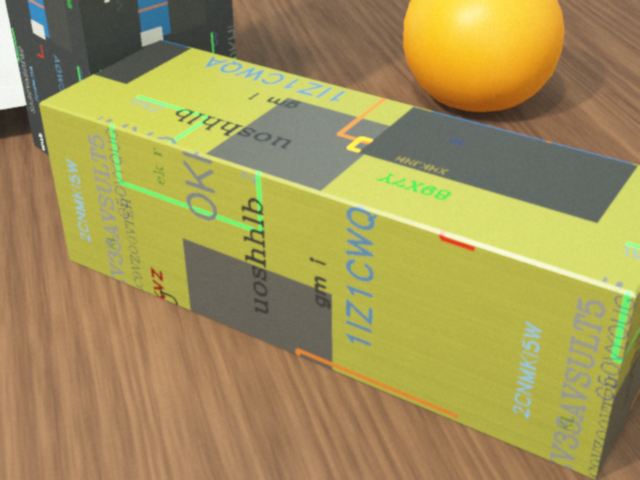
### Measure the box @ <366, 239> to the spot at <488, 271>, straight line.
3.9 cm

### Measure the spot at <409, 108> to the spot at <586, 178>, straight line.
6.8 cm

### Measure the spot at <606, 126> to the spot at <495, 2>, straight line.
8.5 cm

### Measure the spot at <489, 23> to the spot at <535, 436>, straight line.
21.0 cm

### In this picture, how far from the camera is the spot at <535, 436>?
28.4 cm

